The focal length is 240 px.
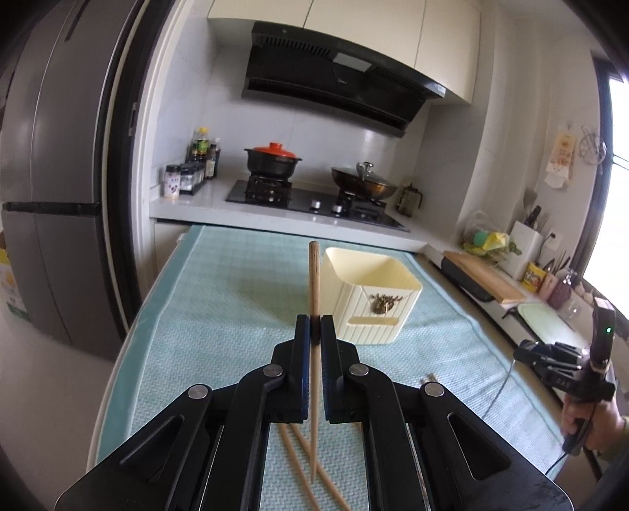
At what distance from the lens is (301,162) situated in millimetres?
1227

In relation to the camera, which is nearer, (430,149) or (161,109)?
(161,109)

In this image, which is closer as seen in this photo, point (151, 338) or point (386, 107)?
point (151, 338)

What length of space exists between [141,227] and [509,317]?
3.648 ft

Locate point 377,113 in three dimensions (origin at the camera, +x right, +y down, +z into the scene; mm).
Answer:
(336, -758, 1059)

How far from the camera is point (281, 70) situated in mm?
837

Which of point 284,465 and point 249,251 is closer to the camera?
point 284,465

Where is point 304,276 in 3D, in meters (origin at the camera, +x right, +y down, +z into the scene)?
(-0.020, 0.039, 0.581)

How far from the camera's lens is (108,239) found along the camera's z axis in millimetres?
583

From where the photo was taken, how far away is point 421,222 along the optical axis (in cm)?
126.4

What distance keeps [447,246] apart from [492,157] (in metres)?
0.538

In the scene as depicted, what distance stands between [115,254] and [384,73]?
1285 millimetres

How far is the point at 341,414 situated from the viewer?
6.1 cm

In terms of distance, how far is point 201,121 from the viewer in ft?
3.291

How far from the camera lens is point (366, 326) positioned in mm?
388

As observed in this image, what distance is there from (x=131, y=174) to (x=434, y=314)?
3.002 feet

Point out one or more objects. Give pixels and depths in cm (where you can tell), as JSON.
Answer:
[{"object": "cream utensil box", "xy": [372, 299], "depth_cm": 36.0}, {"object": "wooden chopstick", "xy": [313, 275]}, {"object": "fridge", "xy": [59, 197]}]

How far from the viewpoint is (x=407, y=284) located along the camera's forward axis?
0.424 meters
